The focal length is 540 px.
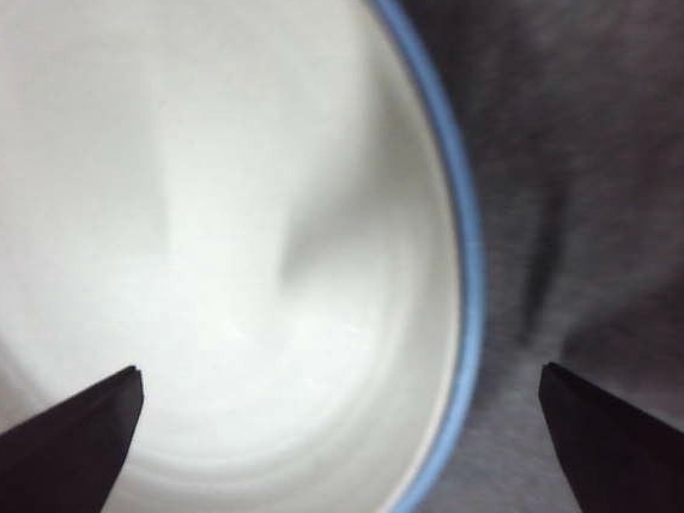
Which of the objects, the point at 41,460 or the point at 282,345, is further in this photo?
the point at 282,345

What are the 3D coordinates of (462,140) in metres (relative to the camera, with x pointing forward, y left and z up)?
(0.130, -0.029, 0.028)

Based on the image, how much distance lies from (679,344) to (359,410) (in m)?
0.080

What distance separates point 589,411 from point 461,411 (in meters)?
0.035

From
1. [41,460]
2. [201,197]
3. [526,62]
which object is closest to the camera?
[41,460]

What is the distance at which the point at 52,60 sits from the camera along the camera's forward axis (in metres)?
0.166

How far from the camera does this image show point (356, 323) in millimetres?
153

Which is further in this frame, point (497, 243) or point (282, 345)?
point (282, 345)

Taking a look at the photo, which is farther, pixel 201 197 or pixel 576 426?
pixel 201 197

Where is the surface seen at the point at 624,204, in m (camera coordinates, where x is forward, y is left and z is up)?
(0.118, -0.062, 0.011)

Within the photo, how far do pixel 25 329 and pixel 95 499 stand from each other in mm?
120

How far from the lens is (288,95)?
0.469 feet

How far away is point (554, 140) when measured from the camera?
0.121 m

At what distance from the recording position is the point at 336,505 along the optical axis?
0.502ft

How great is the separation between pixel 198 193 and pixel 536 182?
0.099m

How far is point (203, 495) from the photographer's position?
0.609ft

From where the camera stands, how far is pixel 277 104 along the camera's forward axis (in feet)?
0.478

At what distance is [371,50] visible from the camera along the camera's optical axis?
12.8 cm

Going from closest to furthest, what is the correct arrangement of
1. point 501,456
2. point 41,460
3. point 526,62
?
point 41,460, point 526,62, point 501,456

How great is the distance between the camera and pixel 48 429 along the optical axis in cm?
9.2

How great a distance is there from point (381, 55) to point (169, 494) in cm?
16.1

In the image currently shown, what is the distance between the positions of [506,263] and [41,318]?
0.163m

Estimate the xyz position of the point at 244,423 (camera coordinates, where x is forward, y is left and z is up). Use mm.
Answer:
(177, 32, -55)
